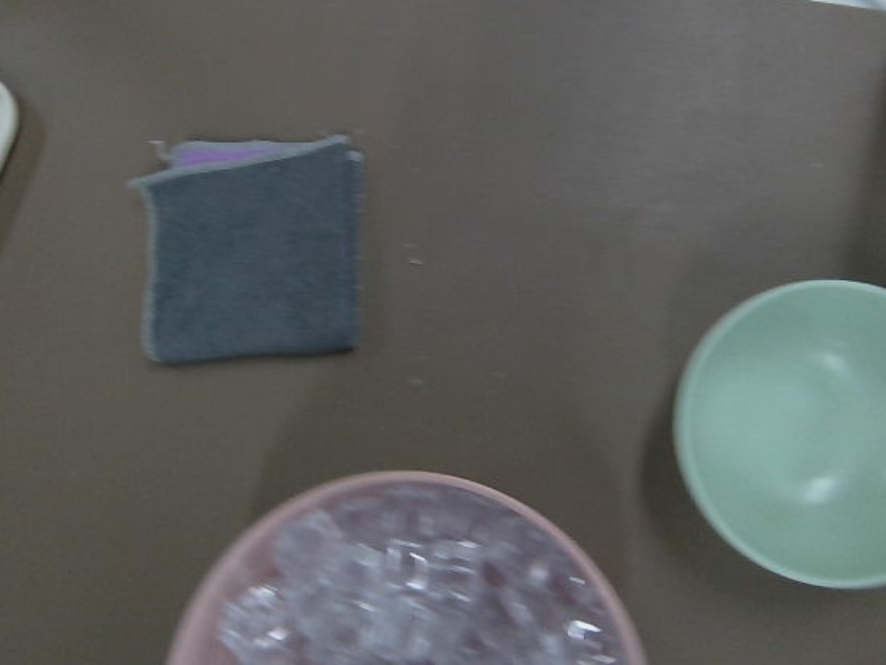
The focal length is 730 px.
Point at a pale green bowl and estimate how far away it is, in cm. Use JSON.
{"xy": [820, 410], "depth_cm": 37.2}
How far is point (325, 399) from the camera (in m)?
0.416
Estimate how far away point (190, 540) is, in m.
0.413
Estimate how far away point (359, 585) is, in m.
0.329
